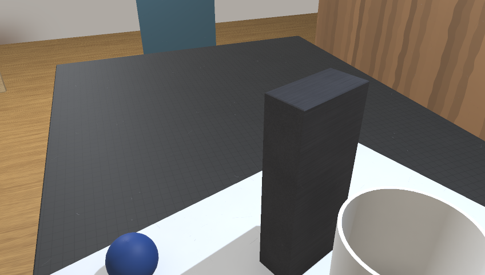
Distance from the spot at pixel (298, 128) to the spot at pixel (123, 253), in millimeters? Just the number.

227

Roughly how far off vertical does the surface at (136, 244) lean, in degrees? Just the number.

69

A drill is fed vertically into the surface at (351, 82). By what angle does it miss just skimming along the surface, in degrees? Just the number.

90

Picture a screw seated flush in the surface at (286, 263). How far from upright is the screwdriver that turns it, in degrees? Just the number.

90

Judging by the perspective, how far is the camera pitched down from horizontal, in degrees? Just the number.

31

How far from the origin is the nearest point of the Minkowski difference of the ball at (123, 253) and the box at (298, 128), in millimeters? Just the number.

115

